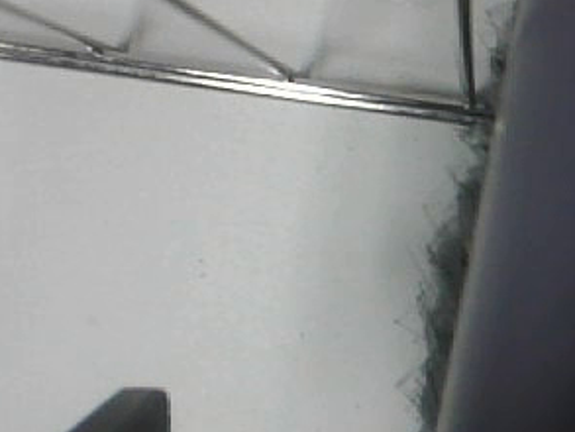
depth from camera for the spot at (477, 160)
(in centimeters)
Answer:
19.1 centimetres
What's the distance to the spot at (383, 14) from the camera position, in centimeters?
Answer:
19.2 centimetres
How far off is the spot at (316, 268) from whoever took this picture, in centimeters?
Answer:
20.0 centimetres
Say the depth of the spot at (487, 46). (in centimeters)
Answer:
18.8 centimetres
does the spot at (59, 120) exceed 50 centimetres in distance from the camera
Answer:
no
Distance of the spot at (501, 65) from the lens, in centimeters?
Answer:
18.8 centimetres
